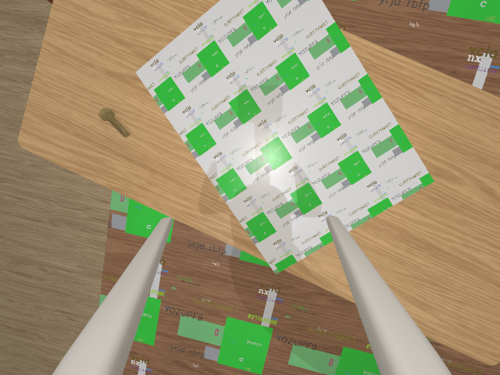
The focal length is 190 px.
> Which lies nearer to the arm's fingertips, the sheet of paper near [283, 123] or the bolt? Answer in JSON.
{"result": "sheet of paper"}
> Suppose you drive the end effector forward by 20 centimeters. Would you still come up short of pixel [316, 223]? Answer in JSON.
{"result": false}
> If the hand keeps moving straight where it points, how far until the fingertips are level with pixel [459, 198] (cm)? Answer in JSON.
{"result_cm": 7.9}
